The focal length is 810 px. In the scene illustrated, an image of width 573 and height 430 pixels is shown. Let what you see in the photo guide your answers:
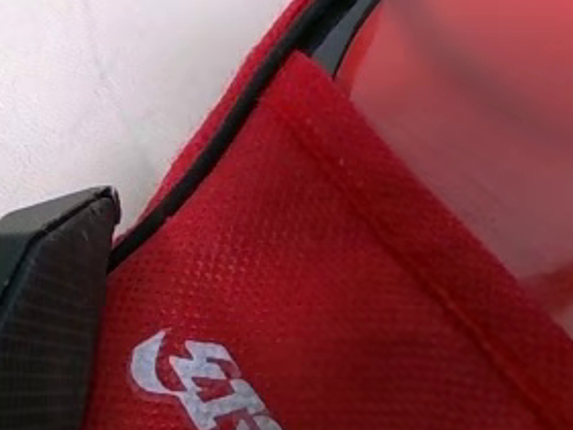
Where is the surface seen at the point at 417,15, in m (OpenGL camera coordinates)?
(0.019, 0.029, -0.114)

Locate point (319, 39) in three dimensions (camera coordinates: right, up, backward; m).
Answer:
(0.005, 0.025, -0.114)

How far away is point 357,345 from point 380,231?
0.046ft

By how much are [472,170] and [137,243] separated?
46 millimetres

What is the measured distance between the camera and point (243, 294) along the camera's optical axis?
97mm

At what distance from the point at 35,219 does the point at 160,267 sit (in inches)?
0.76

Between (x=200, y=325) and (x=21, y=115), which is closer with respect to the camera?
(x=200, y=325)

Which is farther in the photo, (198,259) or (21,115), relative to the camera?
(21,115)

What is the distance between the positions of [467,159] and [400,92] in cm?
1.3

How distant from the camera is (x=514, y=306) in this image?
0.093 meters

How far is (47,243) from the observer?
8.1 cm

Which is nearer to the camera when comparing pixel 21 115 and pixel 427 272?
pixel 427 272

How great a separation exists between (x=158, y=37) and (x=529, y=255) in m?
0.075

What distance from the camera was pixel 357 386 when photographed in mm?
92

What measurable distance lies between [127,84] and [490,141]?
6.2 cm

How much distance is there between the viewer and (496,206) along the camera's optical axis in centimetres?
10.9

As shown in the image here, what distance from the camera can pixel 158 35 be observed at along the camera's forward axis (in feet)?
0.464

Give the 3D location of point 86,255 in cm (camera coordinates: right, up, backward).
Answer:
(-2.3, -0.5, -9.2)

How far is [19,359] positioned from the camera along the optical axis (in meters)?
0.072

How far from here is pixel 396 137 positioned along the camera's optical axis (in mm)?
111

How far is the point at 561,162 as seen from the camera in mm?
111
